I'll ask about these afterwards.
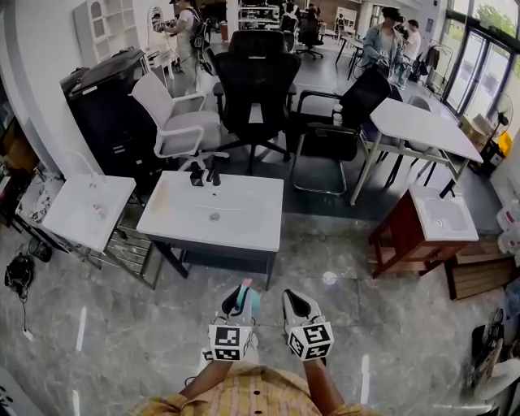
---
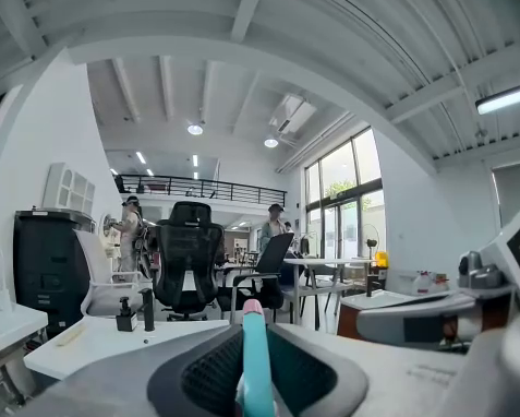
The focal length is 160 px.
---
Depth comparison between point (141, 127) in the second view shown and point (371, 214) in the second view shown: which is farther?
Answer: Point (141, 127) in the second view shown
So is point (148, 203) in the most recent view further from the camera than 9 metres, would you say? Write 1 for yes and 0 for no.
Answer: 0
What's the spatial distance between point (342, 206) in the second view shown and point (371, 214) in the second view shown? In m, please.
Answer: 1.07 metres
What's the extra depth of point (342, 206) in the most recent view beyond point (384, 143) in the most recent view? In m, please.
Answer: 1.47 metres
